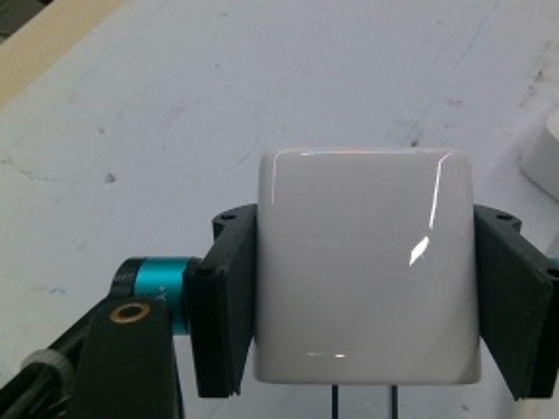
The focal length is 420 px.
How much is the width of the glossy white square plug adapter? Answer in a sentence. The span of the glossy white square plug adapter from edge to edge is 4.1 cm.
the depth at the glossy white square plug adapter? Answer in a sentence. Relative to the camera, the glossy white square plug adapter sits at a depth of 7.6 cm.
